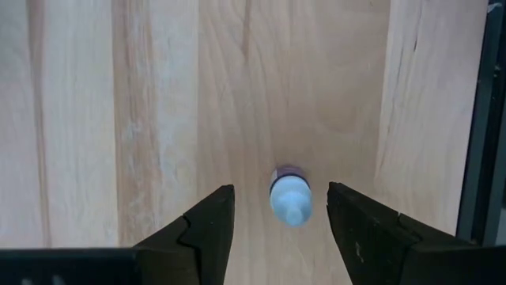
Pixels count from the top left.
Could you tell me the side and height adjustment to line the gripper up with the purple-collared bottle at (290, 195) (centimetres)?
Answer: 0.5 centimetres right and 0.4 centimetres down.
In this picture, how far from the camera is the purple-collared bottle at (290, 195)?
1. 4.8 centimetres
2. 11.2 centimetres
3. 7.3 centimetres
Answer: 2. 11.2 centimetres
